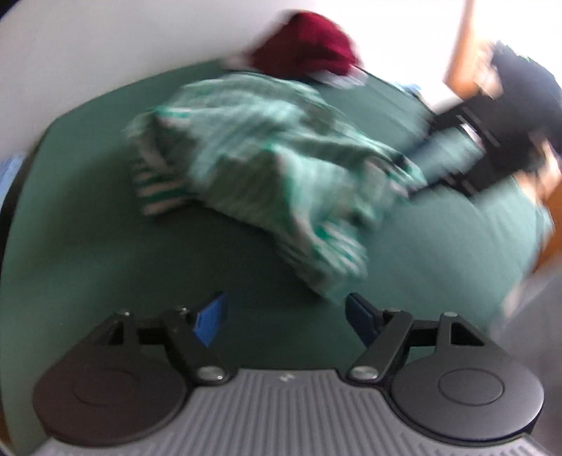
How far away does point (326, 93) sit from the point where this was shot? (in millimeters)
~430 millimeters

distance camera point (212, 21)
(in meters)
~0.49 meters

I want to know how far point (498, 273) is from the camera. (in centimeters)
~20 centimeters

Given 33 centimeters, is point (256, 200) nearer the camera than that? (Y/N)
Y

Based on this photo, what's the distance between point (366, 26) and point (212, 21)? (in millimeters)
~535 millimeters

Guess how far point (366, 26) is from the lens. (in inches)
~26 inches

